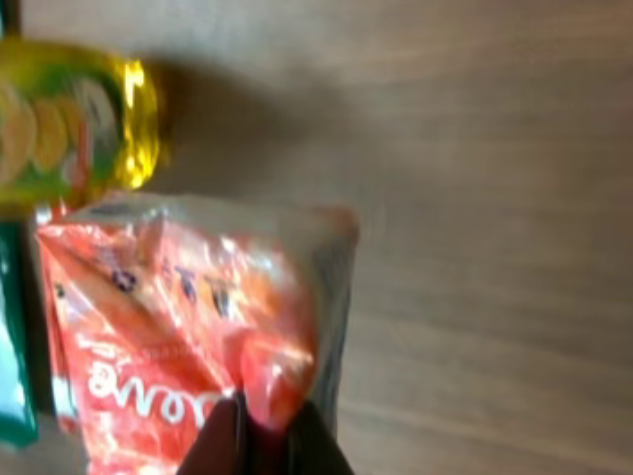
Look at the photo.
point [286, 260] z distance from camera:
3.6 in
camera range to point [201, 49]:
8.9 in
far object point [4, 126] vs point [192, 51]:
point [192, 51]
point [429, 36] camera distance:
7.3 in
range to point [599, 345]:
7.1 in
